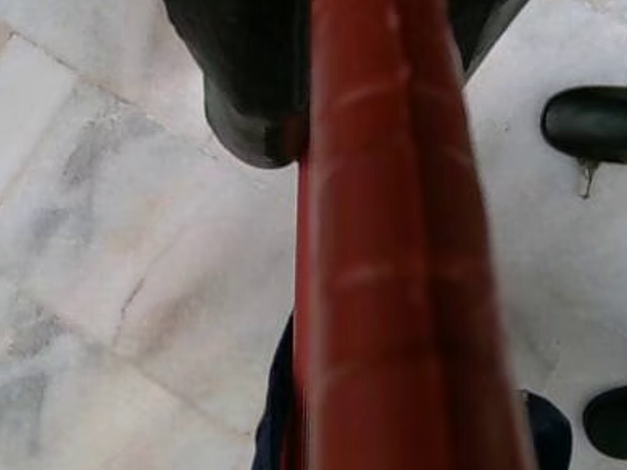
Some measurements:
> What's the distance to the spot at pixel 132,322 from the camera position in inches? Format: JSON
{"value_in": 29.1}
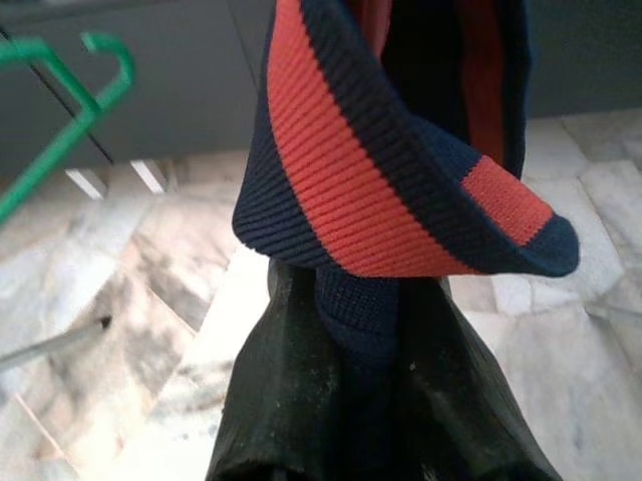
> What's the distance to the garment @ 401,159 from the camera position in inches? Format: JSON
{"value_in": 2.1}
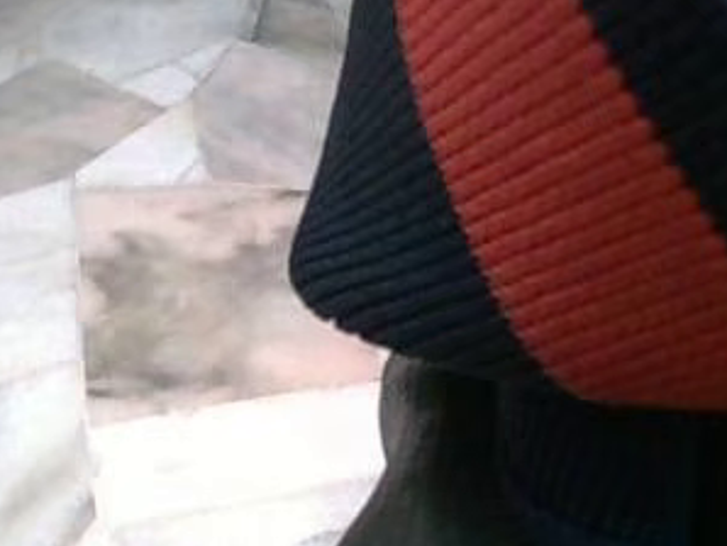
> What's the distance to the red-striped collar @ 581,154 from the camera position in inches? Format: JSON
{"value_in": 2.1}
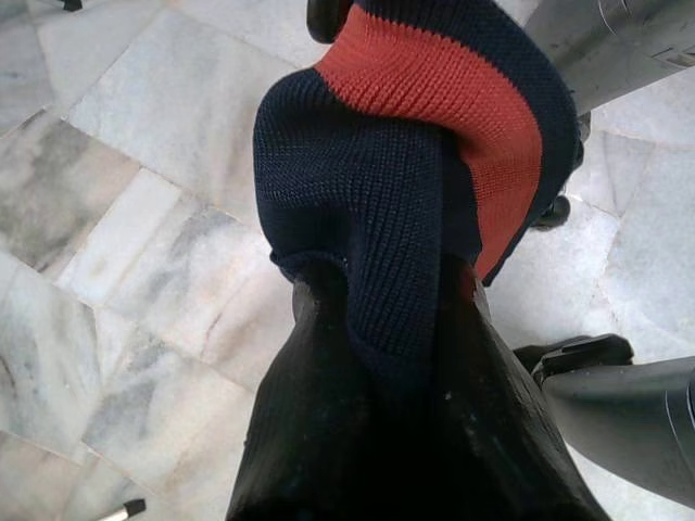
> What's the distance to the spot at pixel 106,473 from the camera position in inches? Format: JSON
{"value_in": 32.4}
